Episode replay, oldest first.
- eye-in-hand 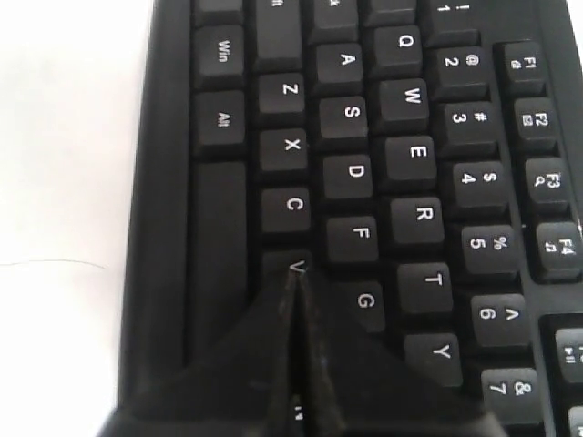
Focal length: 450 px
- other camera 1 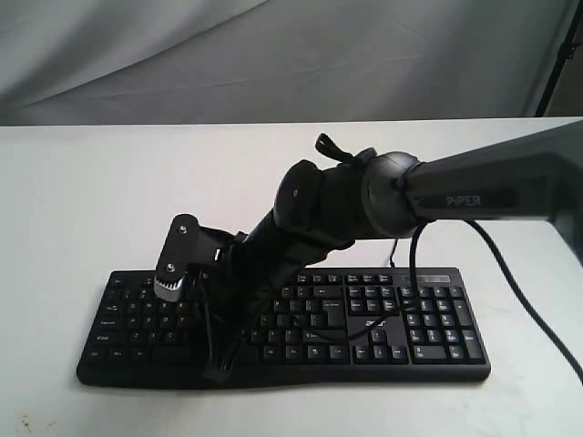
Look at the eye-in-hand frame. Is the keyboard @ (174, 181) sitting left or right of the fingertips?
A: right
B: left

B: left

